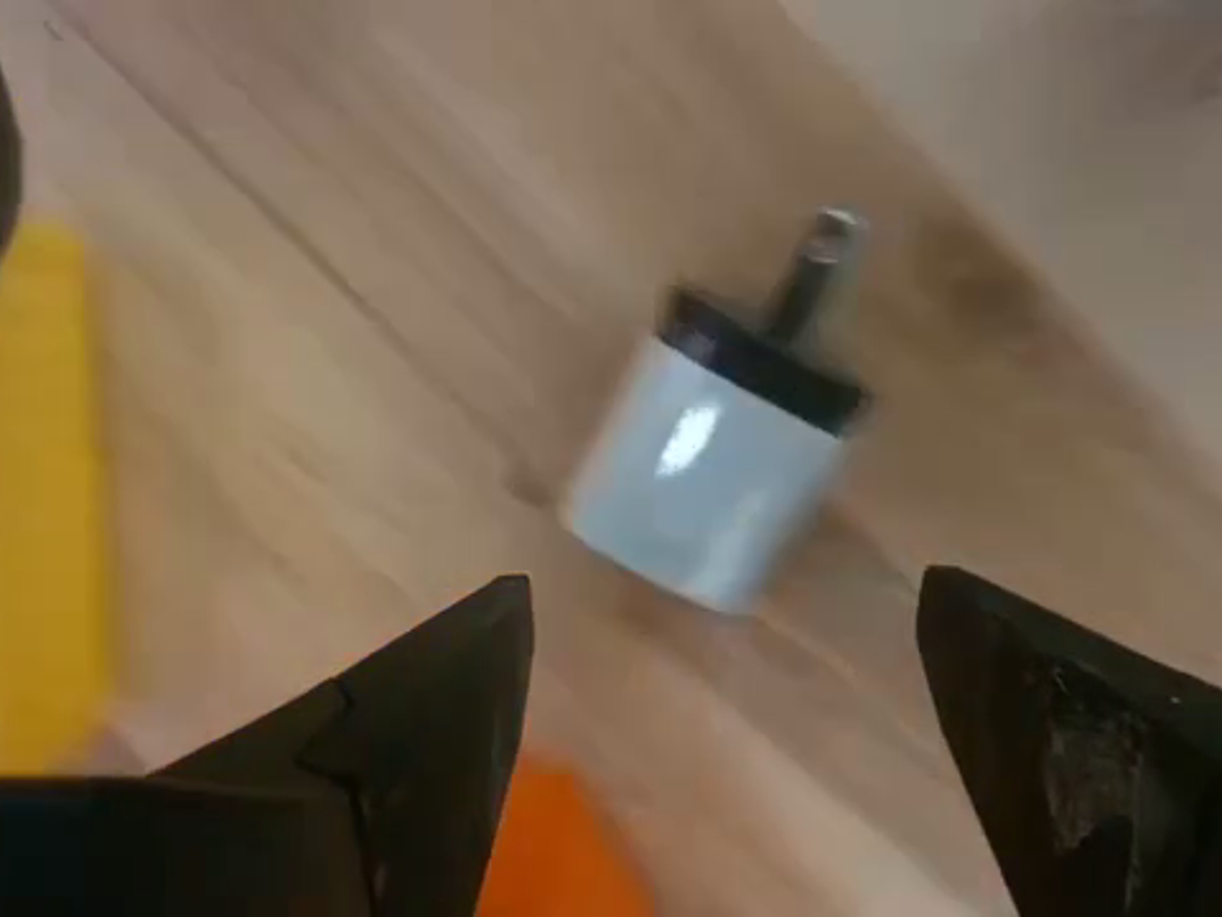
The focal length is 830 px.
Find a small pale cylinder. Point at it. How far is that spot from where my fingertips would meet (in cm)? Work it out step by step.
Where the fingertips would meet: pixel (736, 611), depth ~ 11.0 cm
Small pale cylinder: pixel (706, 472), depth ~ 10.2 cm
Forward = object depth - fingertip depth = 10.2 - 11.0 = -0.8 cm
Right of the fingertips ~ -0.4 cm
Down from the fingertips ~ -1.8 cm
Distance = sqrt(forward**2 + right**2 + down**2) = sqrt((-0.8)**2 + (-0.4)**2 + (-1.8)**2) = 2.0 cm
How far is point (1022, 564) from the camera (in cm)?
12.7
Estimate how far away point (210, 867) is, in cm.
4.1
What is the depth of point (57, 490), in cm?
13.5
